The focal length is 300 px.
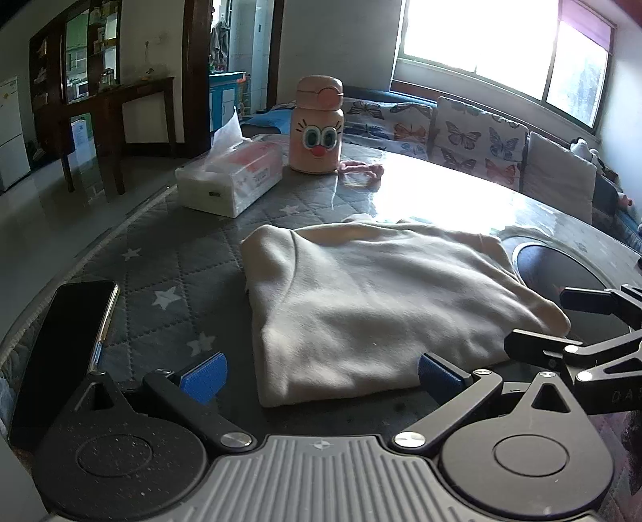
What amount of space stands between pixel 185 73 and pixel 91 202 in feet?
4.22

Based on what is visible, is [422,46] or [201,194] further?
[422,46]

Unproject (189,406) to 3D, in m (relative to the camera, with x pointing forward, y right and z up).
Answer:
(0.072, -0.038, -0.034)

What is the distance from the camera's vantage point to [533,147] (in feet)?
4.67

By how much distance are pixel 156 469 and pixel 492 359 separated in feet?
0.75

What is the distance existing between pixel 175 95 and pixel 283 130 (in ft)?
5.09

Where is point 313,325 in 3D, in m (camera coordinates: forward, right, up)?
(0.190, -0.007, -0.027)

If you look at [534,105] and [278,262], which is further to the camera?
[534,105]

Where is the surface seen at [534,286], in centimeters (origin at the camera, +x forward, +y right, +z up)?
(30.4, 25.7, -0.3)

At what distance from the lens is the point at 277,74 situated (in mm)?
1739

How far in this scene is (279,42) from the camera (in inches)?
62.04

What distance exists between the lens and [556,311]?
0.741ft

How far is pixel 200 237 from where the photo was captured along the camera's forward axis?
29.7cm

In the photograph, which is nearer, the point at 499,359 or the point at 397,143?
the point at 499,359

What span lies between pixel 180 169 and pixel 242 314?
21.2 centimetres

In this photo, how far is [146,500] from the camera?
0.120 ft

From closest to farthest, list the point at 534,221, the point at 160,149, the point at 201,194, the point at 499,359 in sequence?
the point at 499,359 < the point at 201,194 < the point at 534,221 < the point at 160,149

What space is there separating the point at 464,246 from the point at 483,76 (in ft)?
8.98

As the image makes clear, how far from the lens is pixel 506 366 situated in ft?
0.68

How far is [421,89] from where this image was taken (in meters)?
1.72

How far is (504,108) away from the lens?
190.5cm

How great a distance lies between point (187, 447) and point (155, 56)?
115.75 inches

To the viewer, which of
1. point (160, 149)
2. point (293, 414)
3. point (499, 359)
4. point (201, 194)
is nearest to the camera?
point (293, 414)
